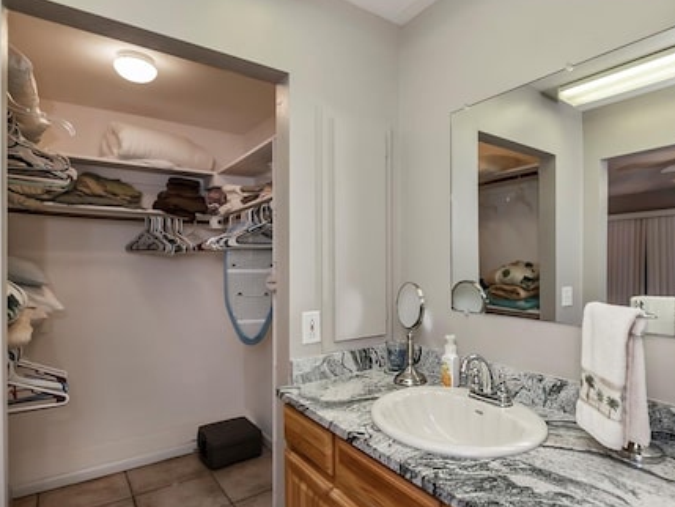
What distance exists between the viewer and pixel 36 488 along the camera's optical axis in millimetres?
2647

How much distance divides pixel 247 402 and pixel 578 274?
2727 millimetres

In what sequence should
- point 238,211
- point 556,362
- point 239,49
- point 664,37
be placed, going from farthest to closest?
point 238,211, point 239,49, point 556,362, point 664,37

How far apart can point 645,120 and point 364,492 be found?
1.27 metres

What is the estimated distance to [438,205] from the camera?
168 cm

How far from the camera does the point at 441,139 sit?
1673 mm

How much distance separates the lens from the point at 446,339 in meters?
1.52

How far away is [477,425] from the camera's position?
4.04 ft

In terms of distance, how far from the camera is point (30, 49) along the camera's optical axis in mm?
2239

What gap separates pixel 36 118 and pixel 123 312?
4.86ft

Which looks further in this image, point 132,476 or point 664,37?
point 132,476

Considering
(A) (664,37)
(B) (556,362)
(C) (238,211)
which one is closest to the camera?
(A) (664,37)

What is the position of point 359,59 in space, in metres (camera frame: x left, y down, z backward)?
(-0.11, -0.83, -1.80)

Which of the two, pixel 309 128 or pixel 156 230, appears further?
pixel 156 230

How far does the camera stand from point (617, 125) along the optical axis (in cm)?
110

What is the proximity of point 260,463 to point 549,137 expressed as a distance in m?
2.64

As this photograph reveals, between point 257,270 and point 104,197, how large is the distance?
37.2 inches

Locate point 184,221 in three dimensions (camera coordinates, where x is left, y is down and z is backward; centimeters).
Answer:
(97, -21, -289)

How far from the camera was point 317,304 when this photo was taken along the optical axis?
164 centimetres

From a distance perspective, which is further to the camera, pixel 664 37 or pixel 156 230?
pixel 156 230

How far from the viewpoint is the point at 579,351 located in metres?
1.15

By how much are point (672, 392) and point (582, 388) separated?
8.4 inches

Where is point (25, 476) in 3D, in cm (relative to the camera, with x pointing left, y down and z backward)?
(177, 130, -264)
